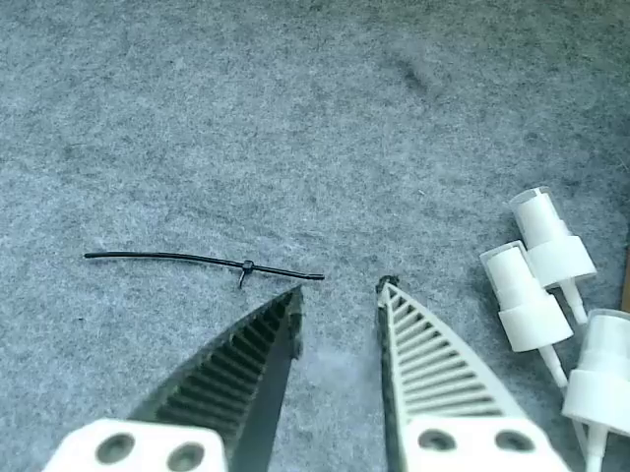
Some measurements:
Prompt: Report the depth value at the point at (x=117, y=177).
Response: Approx. 22.1 cm.

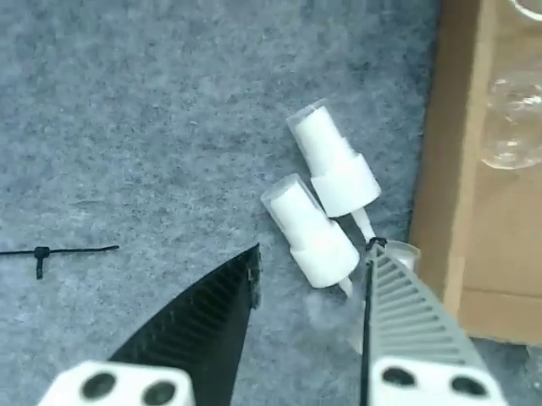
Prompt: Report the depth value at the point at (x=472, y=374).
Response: Approx. 7.3 cm.

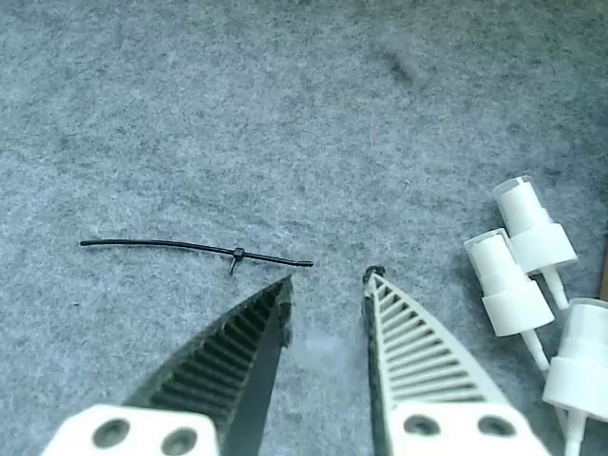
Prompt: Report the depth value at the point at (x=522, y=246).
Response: Approx. 18.0 cm.

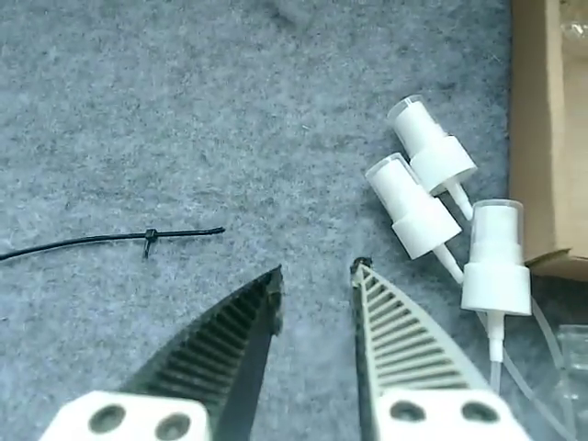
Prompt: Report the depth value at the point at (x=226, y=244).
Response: Approx. 18.8 cm.

